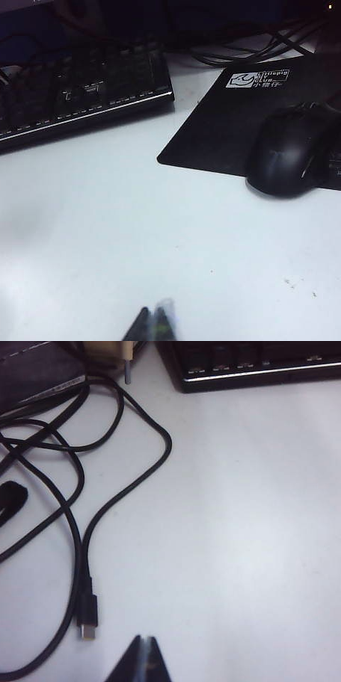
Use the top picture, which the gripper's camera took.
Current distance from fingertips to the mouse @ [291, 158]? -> Approximately 19.9 cm.
